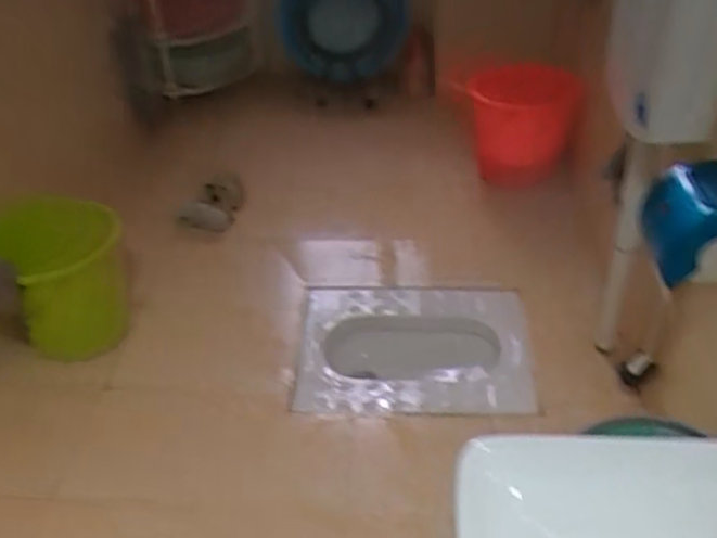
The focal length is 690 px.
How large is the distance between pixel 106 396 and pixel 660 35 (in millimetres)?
1318

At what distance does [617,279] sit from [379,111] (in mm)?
912

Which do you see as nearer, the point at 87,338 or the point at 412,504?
the point at 412,504

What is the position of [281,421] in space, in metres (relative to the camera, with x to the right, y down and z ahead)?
(-0.175, 0.345, 1.547)

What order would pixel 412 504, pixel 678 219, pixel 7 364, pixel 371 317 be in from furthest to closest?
1. pixel 371 317
2. pixel 7 364
3. pixel 412 504
4. pixel 678 219

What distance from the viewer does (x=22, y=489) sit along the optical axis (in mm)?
1338

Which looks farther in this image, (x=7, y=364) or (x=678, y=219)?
(x=7, y=364)

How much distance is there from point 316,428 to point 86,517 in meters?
0.500

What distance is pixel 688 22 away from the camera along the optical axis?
112.4 cm

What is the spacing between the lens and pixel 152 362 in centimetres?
159.9

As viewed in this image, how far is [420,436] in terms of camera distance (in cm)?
145.8

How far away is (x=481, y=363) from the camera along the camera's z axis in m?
1.722

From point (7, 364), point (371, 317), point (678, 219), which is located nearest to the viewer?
point (678, 219)

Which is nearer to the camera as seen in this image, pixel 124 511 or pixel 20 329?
pixel 124 511

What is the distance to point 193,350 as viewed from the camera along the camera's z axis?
5.321 feet

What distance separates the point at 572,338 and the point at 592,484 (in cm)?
129.1

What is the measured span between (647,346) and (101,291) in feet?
3.882

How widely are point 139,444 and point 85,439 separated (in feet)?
0.373

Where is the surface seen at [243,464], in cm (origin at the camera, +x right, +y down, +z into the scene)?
(-24.7, 41.9, 145.9)

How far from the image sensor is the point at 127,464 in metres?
1.431

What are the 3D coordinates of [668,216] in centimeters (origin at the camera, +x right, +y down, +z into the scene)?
(46.3, -7.9, 104.2)

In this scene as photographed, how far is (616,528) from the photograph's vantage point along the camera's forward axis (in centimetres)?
43.9

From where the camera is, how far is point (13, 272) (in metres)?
1.424
